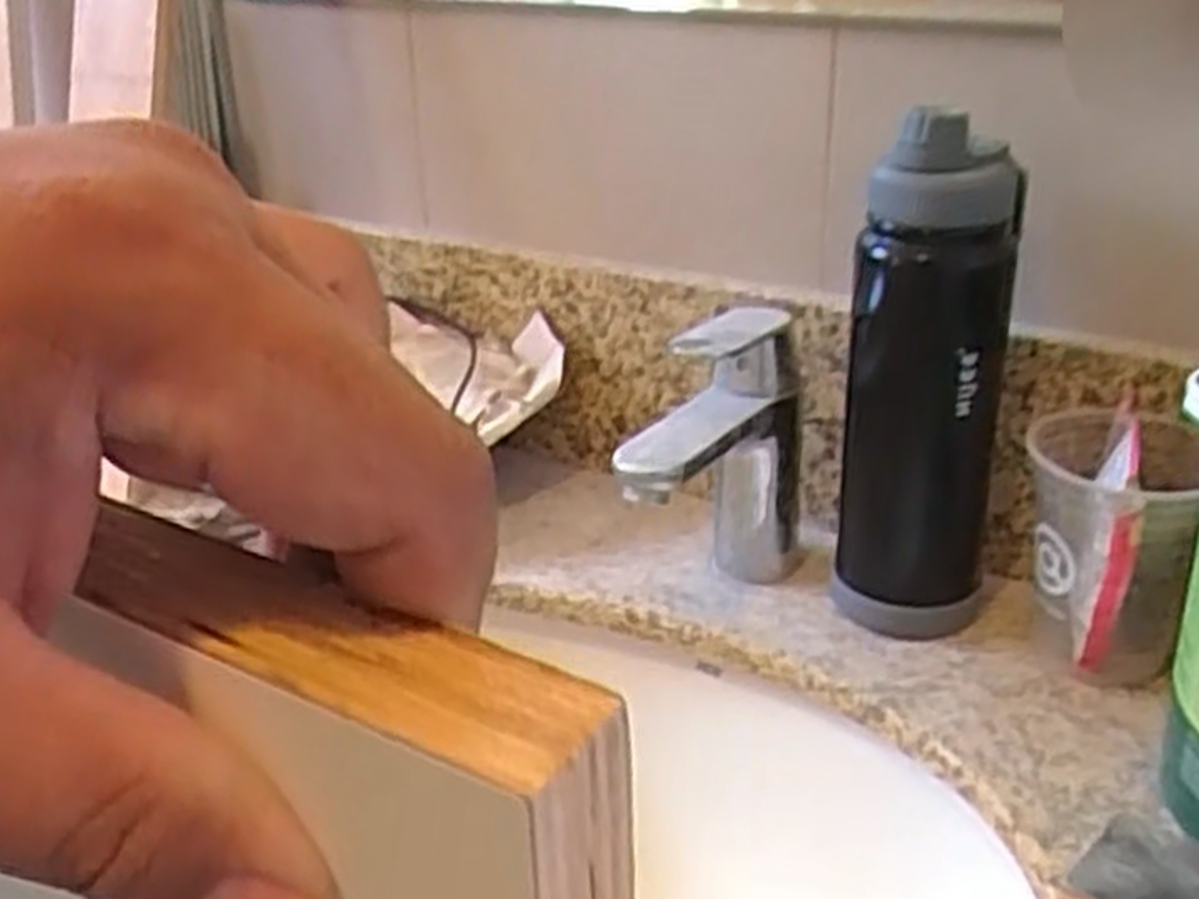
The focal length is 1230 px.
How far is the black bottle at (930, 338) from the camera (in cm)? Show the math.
Edge pixels: (953, 107), (893, 638)
True size: about 27.8 cm
Size in the image = sqrt((953 - 893)^2 + (638 - 107)^2) = 534 px
Distance = focal length * true size / size in the image = 1230 * 27.8 / 534 = 64.0 cm
